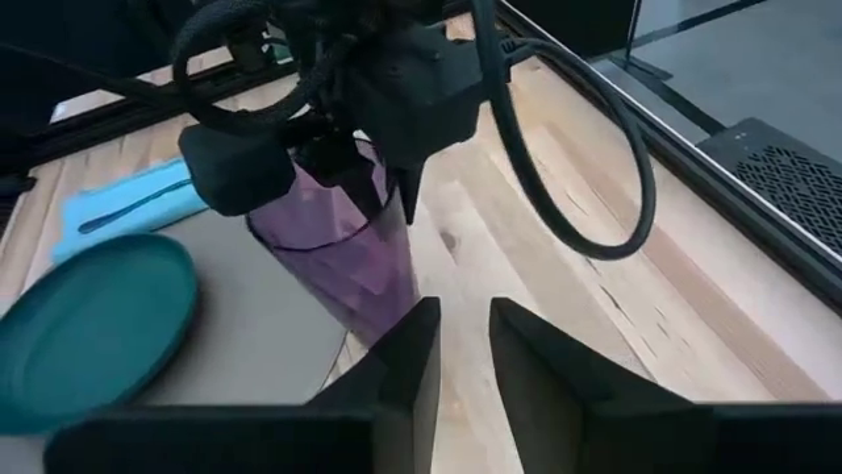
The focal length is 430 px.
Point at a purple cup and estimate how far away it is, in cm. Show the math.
Pixel: (340, 249)
Endpoints: (307, 283), (398, 192)
Apparent size = sqrt((398 - 307)**2 + (283 - 192)**2) = 129 px
Physical size ~ 7.2 cm
Distance = focal length * physical size / apparent size = 430 * 7.2 / 129 = 24.0 cm
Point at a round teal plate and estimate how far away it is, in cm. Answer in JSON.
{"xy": [95, 324], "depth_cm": 40.5}
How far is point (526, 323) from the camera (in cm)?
8.7
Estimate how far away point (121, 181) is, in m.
0.54
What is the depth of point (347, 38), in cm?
19.2
